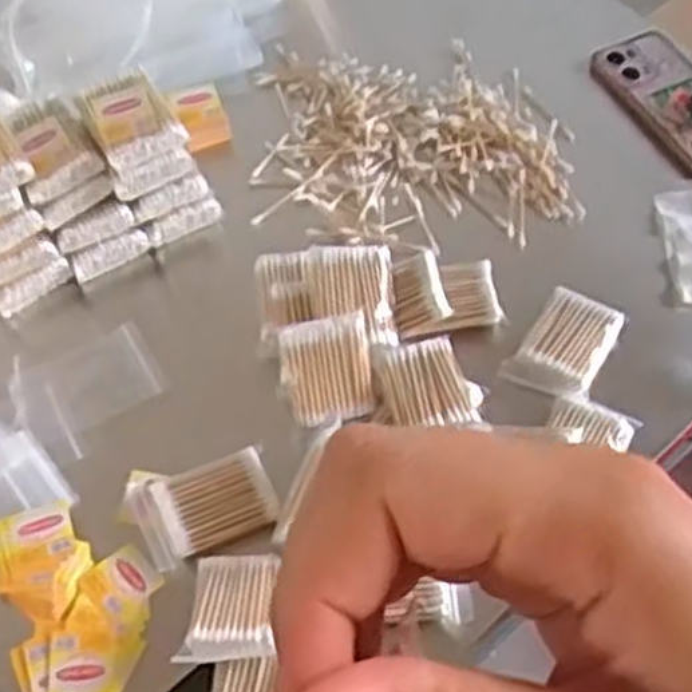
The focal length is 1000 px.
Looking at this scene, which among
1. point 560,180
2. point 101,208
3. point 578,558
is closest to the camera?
point 578,558

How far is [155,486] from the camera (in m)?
0.670

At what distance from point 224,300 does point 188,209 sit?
0.082m

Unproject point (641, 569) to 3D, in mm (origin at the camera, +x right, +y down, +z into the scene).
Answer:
(48, 36, 159)

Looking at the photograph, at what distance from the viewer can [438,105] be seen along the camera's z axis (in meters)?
0.859

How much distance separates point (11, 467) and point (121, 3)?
401 mm

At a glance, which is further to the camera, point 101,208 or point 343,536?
point 101,208

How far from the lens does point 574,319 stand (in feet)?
2.422

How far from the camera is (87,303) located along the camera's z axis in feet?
2.579

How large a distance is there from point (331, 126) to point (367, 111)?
0.034m

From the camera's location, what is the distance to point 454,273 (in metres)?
0.785

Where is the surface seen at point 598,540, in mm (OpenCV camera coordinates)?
(41, 32, 160)

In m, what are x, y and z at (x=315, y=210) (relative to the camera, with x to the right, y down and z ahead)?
(-0.023, -0.105, 0.810)

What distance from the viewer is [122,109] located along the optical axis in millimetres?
732

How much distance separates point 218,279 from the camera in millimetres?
818

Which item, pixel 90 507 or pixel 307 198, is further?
pixel 307 198

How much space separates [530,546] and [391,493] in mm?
25

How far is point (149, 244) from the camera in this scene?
766 mm

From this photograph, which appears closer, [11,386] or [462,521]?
[462,521]

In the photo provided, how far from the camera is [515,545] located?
16.3cm

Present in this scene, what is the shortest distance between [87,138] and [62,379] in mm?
170

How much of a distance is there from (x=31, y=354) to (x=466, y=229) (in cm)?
34.7

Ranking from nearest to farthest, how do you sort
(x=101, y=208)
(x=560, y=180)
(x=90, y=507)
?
(x=90, y=507) < (x=101, y=208) < (x=560, y=180)
